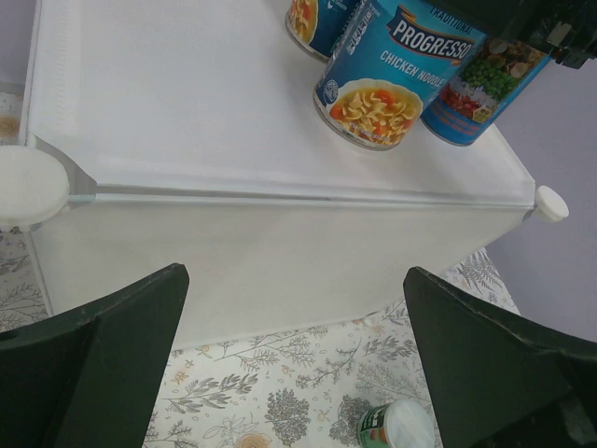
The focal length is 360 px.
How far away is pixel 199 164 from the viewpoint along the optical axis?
0.192m

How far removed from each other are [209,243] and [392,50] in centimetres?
16.6

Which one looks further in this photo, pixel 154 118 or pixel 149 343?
pixel 154 118

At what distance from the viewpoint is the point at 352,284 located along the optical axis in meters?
0.388

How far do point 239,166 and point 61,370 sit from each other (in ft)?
0.482

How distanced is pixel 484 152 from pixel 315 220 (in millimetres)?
218

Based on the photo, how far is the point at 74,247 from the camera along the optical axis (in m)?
0.188

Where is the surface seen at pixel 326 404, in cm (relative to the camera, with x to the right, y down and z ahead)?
(3.3, 22.8, 46.9)

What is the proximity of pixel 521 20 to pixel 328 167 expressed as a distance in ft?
0.415

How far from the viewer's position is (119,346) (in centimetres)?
9.8

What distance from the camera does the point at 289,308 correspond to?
40.3 cm

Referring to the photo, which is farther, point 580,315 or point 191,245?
point 580,315

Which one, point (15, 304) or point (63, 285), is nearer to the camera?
point (63, 285)

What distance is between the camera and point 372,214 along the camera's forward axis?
25.4cm

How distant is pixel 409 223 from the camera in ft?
0.933

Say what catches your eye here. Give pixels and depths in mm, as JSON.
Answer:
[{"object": "small green-labelled can", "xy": [399, 427], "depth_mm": 419}, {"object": "blue-labelled steel can", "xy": [392, 75], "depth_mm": 235}]

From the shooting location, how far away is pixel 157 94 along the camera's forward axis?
8.18 inches

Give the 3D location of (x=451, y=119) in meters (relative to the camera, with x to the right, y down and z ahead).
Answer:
(0.137, -0.099, 0.327)
